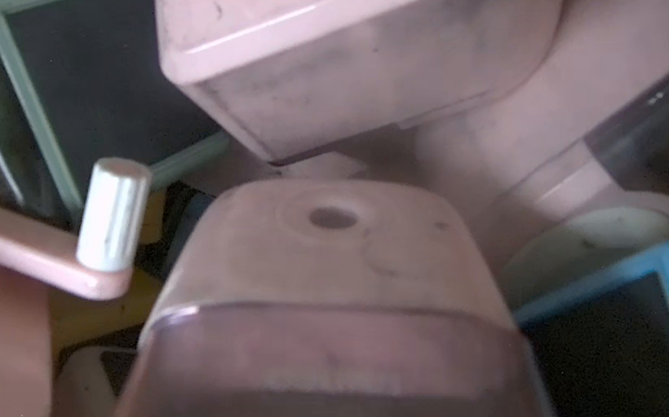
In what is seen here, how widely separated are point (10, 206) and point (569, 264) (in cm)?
12.9

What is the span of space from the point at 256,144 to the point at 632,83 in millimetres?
85

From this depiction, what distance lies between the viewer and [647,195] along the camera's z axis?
12.0 cm

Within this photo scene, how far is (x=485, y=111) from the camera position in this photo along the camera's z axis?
13.8cm

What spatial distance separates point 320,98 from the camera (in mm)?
117

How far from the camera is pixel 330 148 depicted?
13.8cm

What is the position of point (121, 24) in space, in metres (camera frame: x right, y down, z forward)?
(-0.055, -0.044, 0.134)

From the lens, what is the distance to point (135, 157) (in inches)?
5.38

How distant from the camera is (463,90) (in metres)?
0.126

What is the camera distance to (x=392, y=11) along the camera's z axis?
96mm

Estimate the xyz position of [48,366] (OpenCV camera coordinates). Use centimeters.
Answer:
(-5.7, 2.8, 11.0)

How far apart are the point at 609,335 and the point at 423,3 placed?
6.4cm

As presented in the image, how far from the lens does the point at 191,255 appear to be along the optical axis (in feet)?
0.296

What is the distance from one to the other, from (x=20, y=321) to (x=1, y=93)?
0.051 m

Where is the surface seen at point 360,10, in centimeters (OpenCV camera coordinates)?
(0.4, -3.4, 9.5)

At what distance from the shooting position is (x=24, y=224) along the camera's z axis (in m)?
0.124

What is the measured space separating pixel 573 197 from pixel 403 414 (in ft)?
0.260
